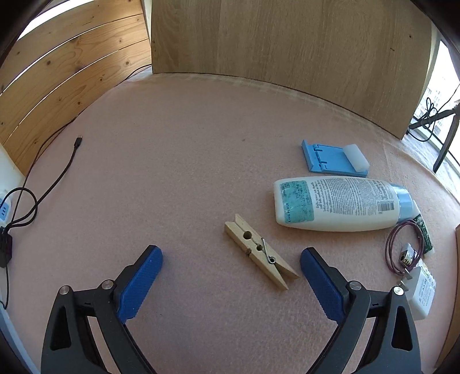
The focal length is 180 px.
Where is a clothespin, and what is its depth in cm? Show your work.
Location: (254, 246)
Opposite edges: (252, 260), (268, 244)
Apparent size = √((268 − 252)² + (260 − 244)²) = 23 px
Real size ≈ 1.4 cm
Depth = focal length × real size / apparent size = 180 × 1.4 / 23 = 11.0 cm
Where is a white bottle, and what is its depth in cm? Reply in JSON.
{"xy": [333, 203], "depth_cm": 10.8}
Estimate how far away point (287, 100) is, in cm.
22.5
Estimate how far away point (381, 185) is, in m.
0.111
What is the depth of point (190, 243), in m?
0.118
